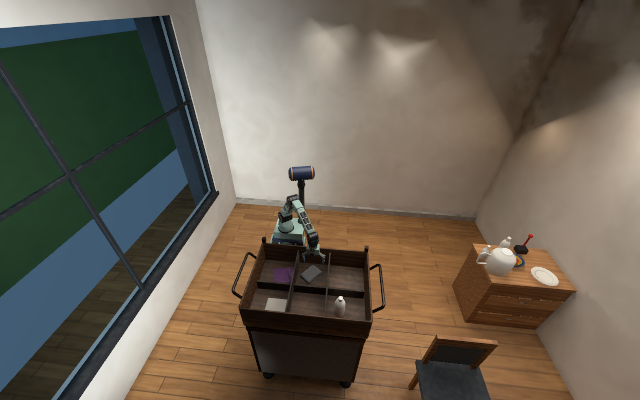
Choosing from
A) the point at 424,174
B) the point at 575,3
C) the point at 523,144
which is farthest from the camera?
the point at 424,174

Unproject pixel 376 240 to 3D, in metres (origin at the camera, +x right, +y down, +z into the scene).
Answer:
(0.830, 0.595, 3.875)

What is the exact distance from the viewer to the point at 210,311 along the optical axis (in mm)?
2941

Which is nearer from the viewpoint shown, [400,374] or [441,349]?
[441,349]

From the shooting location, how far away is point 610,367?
6.820 feet

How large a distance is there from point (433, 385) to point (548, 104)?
310.8cm

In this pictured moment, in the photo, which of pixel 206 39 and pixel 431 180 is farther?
pixel 431 180

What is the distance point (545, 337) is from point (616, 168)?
176.9 centimetres

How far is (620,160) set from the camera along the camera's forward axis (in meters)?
2.122

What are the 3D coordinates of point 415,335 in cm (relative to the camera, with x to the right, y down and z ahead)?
(100.8, 143.0, 278.2)

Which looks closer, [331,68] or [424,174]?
[331,68]

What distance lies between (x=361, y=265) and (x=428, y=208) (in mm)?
2488

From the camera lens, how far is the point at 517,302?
259.3 cm

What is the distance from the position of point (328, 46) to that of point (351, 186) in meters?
1.947

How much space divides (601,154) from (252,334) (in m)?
3.256

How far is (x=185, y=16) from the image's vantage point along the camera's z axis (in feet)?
8.956

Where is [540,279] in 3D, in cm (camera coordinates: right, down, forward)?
(207.9, 75.0, 248.6)

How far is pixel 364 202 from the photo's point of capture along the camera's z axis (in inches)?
169.18

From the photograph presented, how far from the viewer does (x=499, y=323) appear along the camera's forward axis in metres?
2.851

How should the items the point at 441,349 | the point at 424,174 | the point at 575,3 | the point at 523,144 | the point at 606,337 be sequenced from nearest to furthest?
the point at 441,349
the point at 606,337
the point at 575,3
the point at 523,144
the point at 424,174

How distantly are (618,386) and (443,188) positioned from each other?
2580 millimetres

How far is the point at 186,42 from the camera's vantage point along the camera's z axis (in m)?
2.780

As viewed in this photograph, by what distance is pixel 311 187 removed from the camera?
4218 mm
